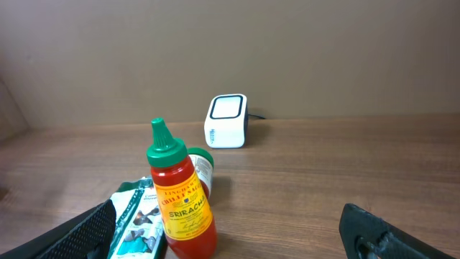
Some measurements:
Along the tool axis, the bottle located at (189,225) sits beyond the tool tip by 105 millimetres.
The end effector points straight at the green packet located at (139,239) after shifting 116 millimetres to the left and 188 millimetres down.
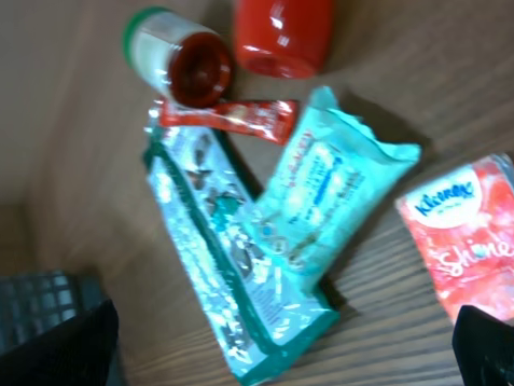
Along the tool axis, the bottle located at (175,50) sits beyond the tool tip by 205 millimetres.
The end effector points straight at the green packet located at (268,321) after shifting 14 millimetres to the left and 135 millimetres down.
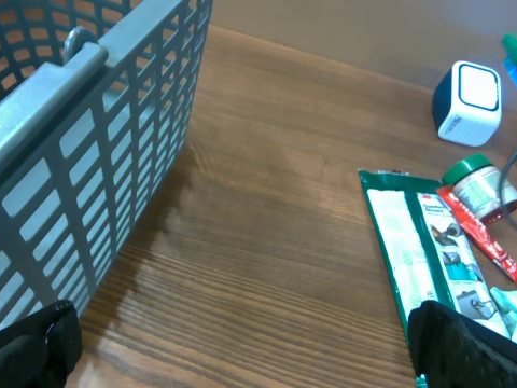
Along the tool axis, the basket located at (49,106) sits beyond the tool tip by 61 millimetres.
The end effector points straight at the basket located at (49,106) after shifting 75 millimetres to the left and 45 millimetres up.
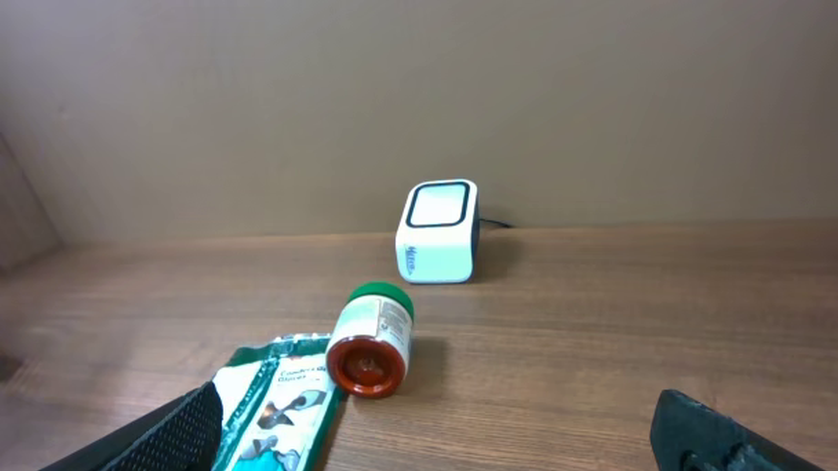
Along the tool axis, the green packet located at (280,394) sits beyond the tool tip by 205 millimetres.
